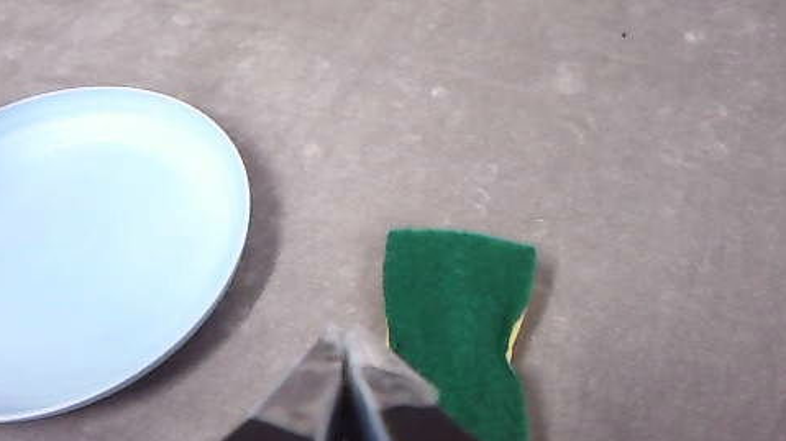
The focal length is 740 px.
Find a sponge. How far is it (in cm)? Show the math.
Position in the image: (458, 287)
Opposite edges: (389, 342), (512, 348)
Apparent span = sqrt((512 - 389)^2 + (348 - 342)^2) = 123 px
True span ≈ 5.1 cm
Distance from the camera = focal length * true span / apparent span = 740 * 5.1 / 123 = 30.7 cm
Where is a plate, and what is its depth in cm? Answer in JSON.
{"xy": [58, 243], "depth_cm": 38.1}
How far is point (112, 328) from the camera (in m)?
0.347
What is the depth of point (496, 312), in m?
0.311
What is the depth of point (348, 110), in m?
0.432
